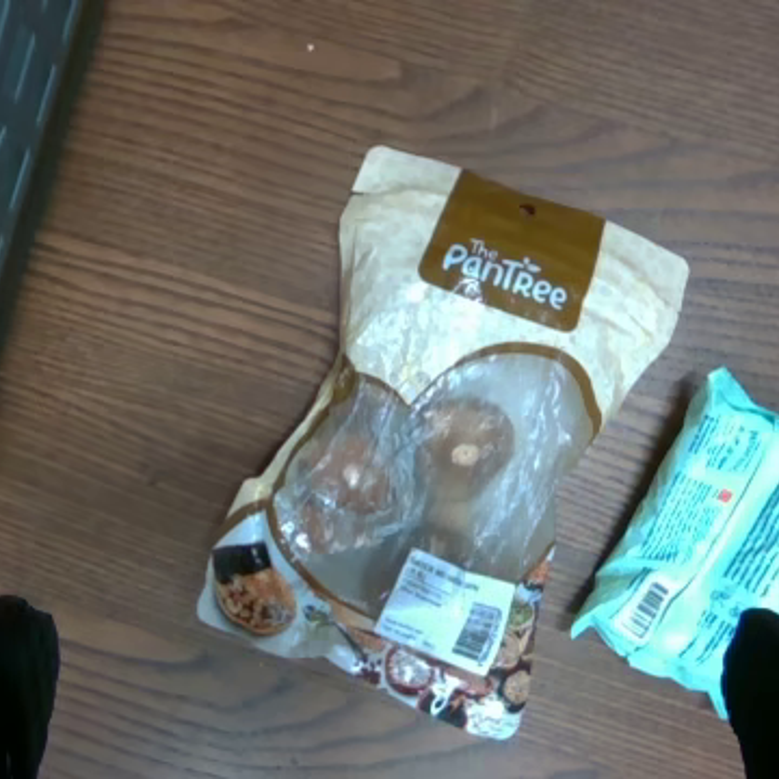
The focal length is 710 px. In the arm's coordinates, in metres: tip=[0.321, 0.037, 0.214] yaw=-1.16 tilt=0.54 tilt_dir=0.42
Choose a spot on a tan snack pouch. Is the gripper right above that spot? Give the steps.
Tan snack pouch: pixel (377, 563)
Where the gripper would land: (381, 513)
Offset right in the image ≈ -0.002 m
Offset up in the image ≈ -0.020 m
Image right, in the arm's axes = (cos(yaw), sin(yaw)) = (cos(-1.16), sin(-1.16)) = (0.399, -0.917)
Image up, in the arm's axes = (-sin(yaw), cos(yaw)) = (0.917, 0.399)
Move = offset right × image right + offset up × image up = -0.002 × (0.399, -0.917) + (-0.020) × (0.917, 0.399) = (-0.019, -0.006) m
Goal = tip + move = (0.321, 0.037) + (-0.019, -0.006) = (0.302, 0.031) m
Distance to move = √((-0.019)² + (-0.006)²) = 0.01992 m
Lined up (within 0.02 m)? 0.01992 < 0.02, so yes
